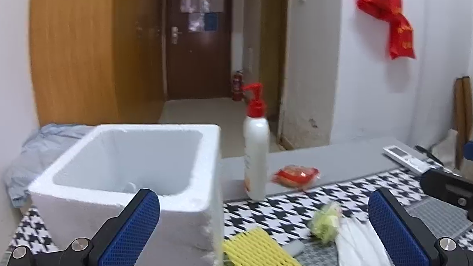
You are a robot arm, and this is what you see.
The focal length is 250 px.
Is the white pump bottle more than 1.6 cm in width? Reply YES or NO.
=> YES
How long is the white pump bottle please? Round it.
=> 20 cm end to end.
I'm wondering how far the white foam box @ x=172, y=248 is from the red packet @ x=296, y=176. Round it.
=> I'd say 32 cm.
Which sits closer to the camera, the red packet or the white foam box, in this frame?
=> the white foam box
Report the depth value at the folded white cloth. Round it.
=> The folded white cloth sits about 28 cm away.
